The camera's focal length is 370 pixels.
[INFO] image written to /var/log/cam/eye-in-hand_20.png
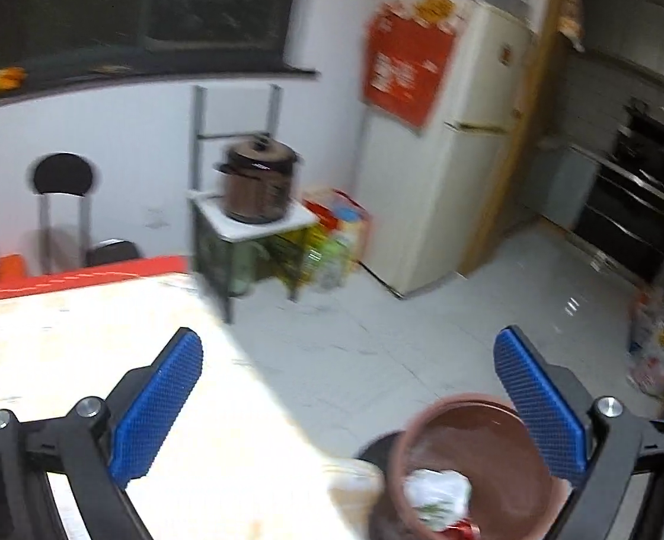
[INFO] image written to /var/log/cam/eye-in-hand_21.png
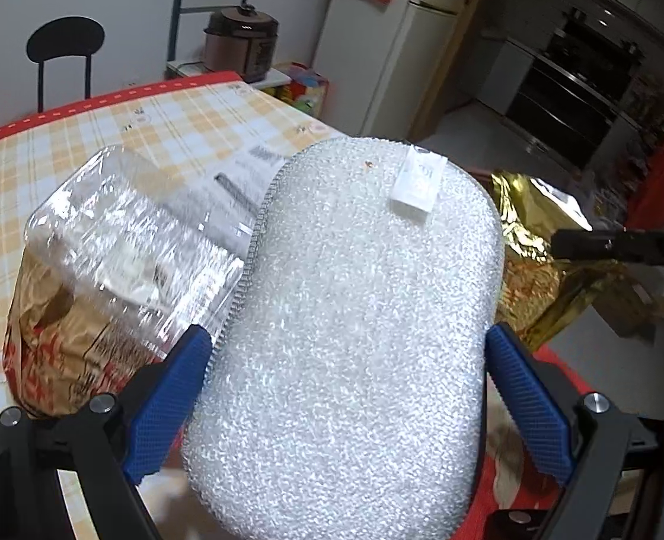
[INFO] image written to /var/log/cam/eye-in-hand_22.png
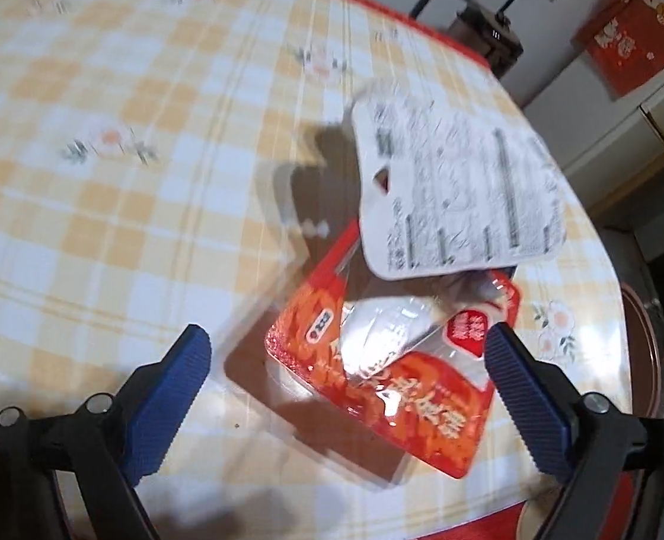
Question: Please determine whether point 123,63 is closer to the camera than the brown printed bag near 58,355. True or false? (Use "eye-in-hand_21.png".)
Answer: False

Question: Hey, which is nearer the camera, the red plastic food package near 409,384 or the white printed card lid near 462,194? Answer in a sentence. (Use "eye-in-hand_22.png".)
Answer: Between the red plastic food package near 409,384 and the white printed card lid near 462,194, the one closer to the camera is the red plastic food package.

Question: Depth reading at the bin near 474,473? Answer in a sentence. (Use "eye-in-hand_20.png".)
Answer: The range from the camera to the bin near 474,473 is 1.8 feet.

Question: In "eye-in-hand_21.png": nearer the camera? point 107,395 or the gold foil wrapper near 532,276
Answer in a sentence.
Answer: From the camera's viewpoint, the closer of point 107,395 and the gold foil wrapper near 532,276 is point 107,395.

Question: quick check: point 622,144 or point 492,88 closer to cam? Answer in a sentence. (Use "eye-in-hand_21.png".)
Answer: When point 622,144 and point 492,88 are compared by distance to the camera, the closer is point 622,144.

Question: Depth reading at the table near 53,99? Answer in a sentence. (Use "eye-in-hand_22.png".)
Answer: From the lens, the table near 53,99 is about 0.6 feet away.

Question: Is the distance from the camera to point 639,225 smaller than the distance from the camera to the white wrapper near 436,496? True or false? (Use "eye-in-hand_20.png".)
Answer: False

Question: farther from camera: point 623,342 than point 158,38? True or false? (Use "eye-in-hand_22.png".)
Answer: True

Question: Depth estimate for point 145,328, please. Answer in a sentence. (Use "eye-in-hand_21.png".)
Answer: The range from the camera to point 145,328 is 0.7 feet.

